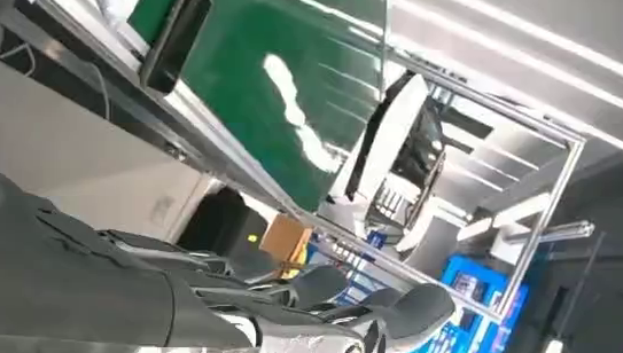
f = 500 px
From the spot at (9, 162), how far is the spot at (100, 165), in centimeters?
17.3 centimeters

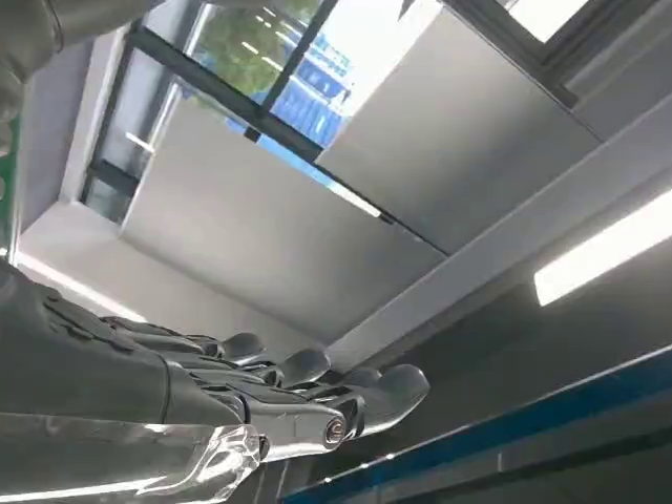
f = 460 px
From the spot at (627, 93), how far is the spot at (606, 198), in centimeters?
61.7 centimeters

